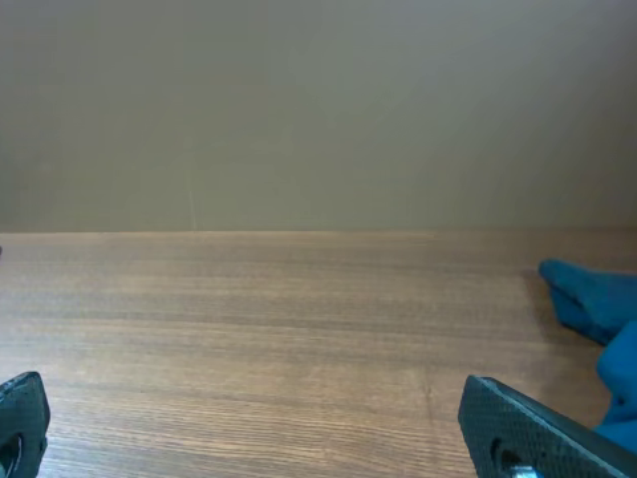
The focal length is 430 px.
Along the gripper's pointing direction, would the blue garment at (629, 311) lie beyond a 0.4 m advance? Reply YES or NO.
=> NO.
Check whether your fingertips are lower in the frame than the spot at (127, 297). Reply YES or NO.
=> YES.
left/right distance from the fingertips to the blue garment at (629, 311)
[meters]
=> 0.284 m right to line up with the blue garment at (629, 311).
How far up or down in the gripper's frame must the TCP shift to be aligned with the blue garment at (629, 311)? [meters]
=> In the tool frame, the vertical correction needed to align with the blue garment at (629, 311) is 0.119 m down.
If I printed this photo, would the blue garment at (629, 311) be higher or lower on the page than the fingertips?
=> The blue garment at (629, 311) is higher in the photo.
